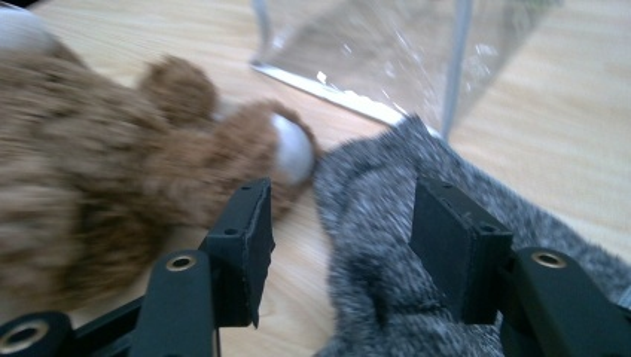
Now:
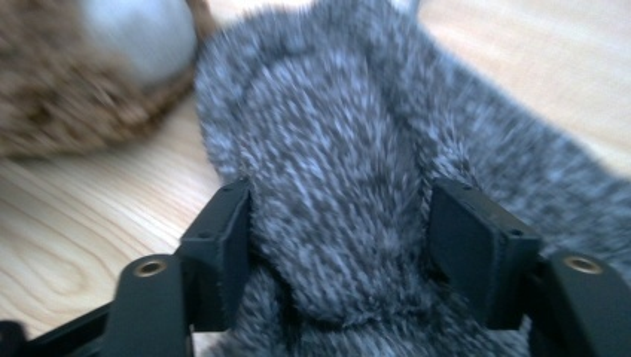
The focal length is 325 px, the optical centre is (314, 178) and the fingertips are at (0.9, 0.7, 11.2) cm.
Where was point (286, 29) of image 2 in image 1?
[368, 153]
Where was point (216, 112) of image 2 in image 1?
[327, 200]
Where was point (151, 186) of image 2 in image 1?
[288, 246]
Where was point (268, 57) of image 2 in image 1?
[358, 169]
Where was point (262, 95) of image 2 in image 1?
[354, 191]
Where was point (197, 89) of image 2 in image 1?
[314, 187]
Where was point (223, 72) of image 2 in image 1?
[331, 177]
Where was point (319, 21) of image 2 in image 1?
[387, 148]
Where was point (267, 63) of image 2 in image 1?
[357, 172]
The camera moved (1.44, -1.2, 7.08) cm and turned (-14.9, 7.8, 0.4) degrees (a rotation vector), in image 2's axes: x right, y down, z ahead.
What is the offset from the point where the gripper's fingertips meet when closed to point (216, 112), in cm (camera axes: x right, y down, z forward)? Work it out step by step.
Same point in image 1: (327, 200)
Lens distortion: small
Corrected for the turn = (327, 200) rotated by (14.9, -7.8, -0.4) degrees = (282, 115)
Parallax in x = 282 - 216 = 66 px
Pixels from centre = 282 - 314 = -32 px
Depth = (focal length × move right - pixels from centre × move ahead) / parallax = (325 × 1.44 - (-32) × 7.08) / 66 = (468 - (-226.56)) / 66 = 694.56 / 66 = 10.5 cm
Right of the camera = (x - centre x) × depth / focal length = (216 - 314) × 10.5 / 325 = -3.2 cm
Down from the camera = (y - centre y) × depth / focal length = (112 - 178) × 10.5 / 325 = -2.1 cm
From the fingertips = (right, down, depth) - fingertips = (-3.2, -2.1, 10.5) - (0.9, 0.7, 11.2) = (-4.1, -2.8, -0.7) cm
Between the fingers? no
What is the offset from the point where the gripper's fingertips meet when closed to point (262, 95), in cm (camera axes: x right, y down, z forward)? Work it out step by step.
Same point in image 1: (354, 191)
Lens distortion: small
Corrected for the turn = (354, 191) rotated by (14.9, -7.8, -0.4) degrees = (310, 105)
Parallax in x = 310 - 262 = 48 px
Pixels from centre = 310 - 314 = -4 px
Depth = (focal length × move right - pixels from centre × move ahead) / parallax = (325 × 1.44 - (-4) × 7.08) / 48 = (468 - (-28.32)) / 48 = 496.32 / 48 = 10.3 cm
Right of the camera = (x - centre x) × depth / focal length = (262 - 314) × 10.3 / 325 = -1.6 cm
Down from the camera = (y - centre y) × depth / focal length = (95 - 178) × 10.3 / 325 = -2.6 cm
From the fingertips = (right, down, depth) - fingertips = (-1.6, -2.6, 10.3) - (0.9, 0.7, 11.2) = (-2.5, -3.3, -0.9) cm
Between the fingers? no
